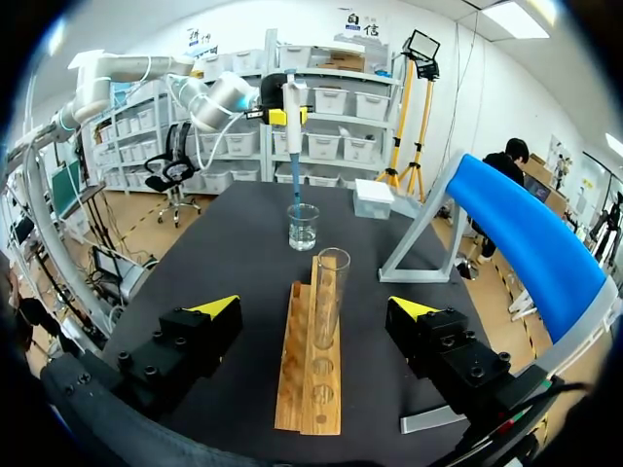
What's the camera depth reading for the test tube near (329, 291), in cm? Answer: 13.6 centimetres
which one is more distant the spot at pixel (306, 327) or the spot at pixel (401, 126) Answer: the spot at pixel (401, 126)
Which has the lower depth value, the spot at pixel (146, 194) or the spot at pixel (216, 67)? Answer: the spot at pixel (216, 67)
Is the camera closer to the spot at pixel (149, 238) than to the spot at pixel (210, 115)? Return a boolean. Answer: false
